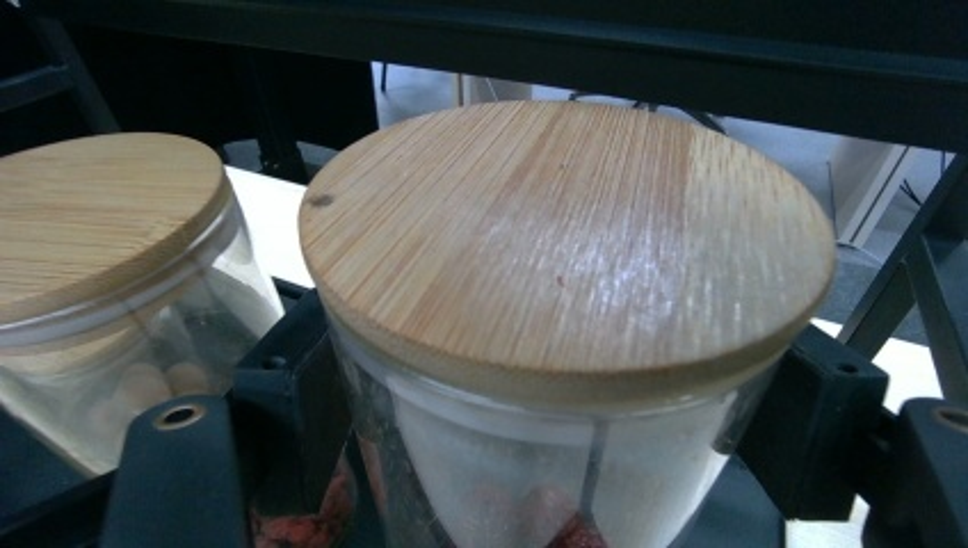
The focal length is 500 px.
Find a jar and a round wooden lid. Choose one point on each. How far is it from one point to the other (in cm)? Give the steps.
Jar: pixel (569, 256), depth ≈ 5.8 cm
Round wooden lid: pixel (113, 199), depth ≈ 10.6 cm
Gap in the image plane ≈ 9.1 cm
Depth gap = 10.6 - 5.8 = 4.8 cm
Straight-line distance = √(gap in the image plane² + depth gap²) = √(9.1² + 4.8²) = 10.3 cm
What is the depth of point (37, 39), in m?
0.251
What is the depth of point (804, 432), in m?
0.071
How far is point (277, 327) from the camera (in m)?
0.079
